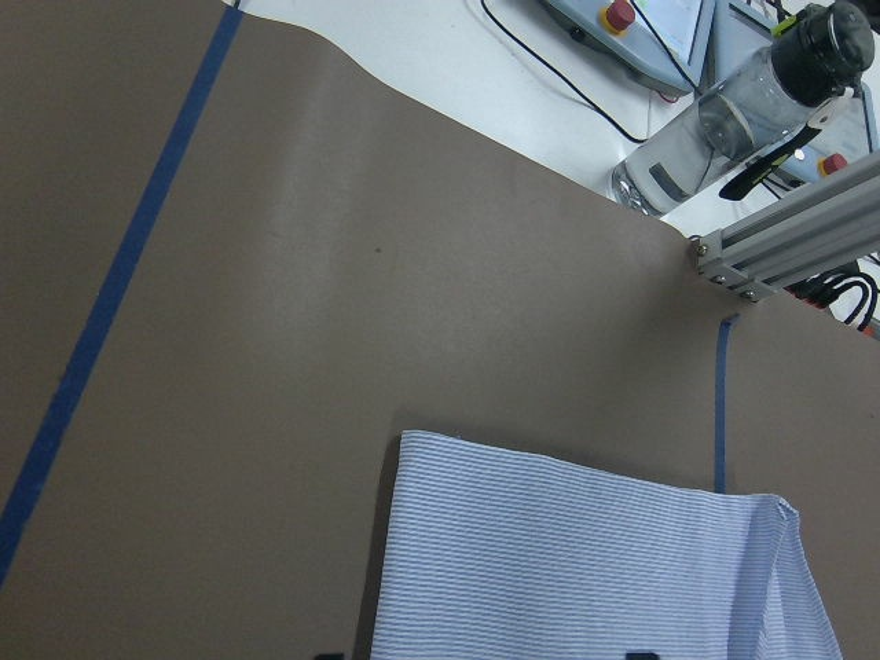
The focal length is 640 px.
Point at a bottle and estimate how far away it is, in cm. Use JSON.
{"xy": [820, 55], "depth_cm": 46.1}
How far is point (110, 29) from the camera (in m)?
0.34
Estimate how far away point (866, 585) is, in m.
0.49
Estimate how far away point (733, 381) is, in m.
0.48
